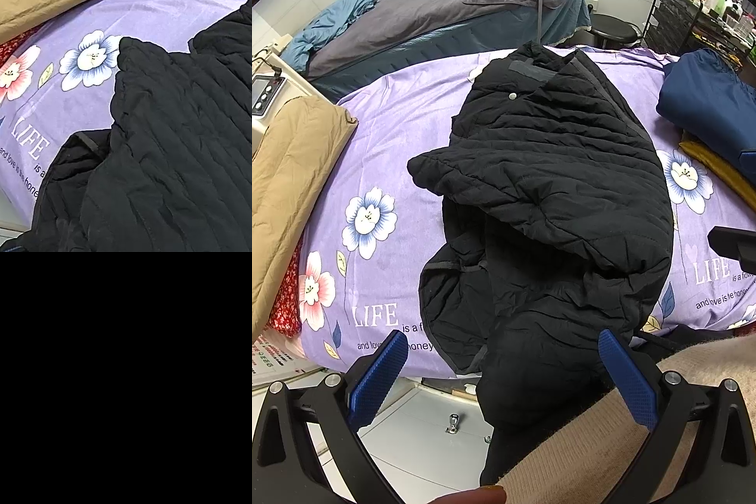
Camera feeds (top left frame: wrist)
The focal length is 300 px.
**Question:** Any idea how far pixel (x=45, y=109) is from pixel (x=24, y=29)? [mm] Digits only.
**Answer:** 234

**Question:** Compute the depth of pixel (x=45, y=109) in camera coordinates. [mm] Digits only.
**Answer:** 528

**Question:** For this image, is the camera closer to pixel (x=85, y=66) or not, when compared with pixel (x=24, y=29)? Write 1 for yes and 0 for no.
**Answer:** 1

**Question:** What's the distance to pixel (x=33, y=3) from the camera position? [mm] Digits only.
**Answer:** 584

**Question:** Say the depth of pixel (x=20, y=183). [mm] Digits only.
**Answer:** 491

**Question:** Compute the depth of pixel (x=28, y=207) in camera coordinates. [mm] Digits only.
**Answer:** 466

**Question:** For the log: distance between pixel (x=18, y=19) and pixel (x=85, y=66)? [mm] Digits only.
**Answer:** 220

